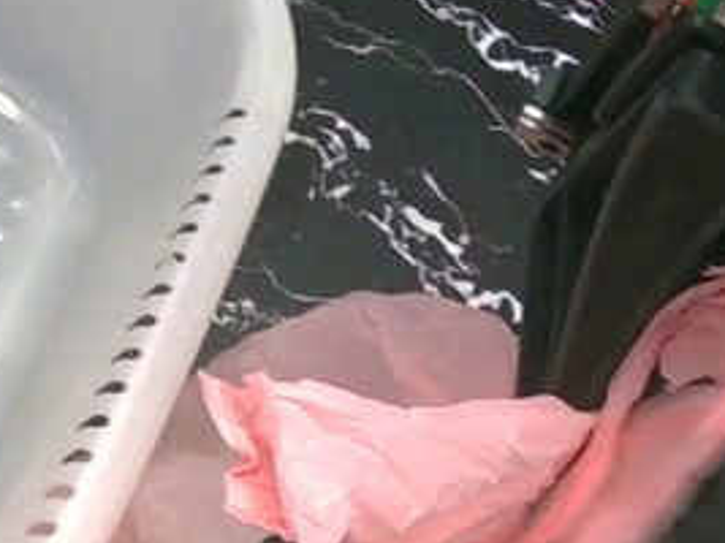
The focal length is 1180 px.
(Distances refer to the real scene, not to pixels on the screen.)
Operator: How far is pixel column 147, row 530 from pixel column 452, row 1? Reply in plain English.
Robot: Somewhere around 35.6 cm.
Operator: Could you work out the distance between pixel column 636, row 93 and pixel column 568, row 256? Reply in plain English.
Robot: Estimated: 5.8 cm.
Operator: Farther one, pixel column 147, row 530 or pixel column 452, row 1? Reply in plain English.
Robot: It's pixel column 452, row 1.
Operator: Does the camera see pixel column 538, row 365 from a shorter distance than pixel column 636, row 93? Reply YES or NO.
Robot: NO
Operator: Would you say pixel column 134, row 112 lies more than 20 cm from where the camera is? Reply YES or NO.
Robot: YES
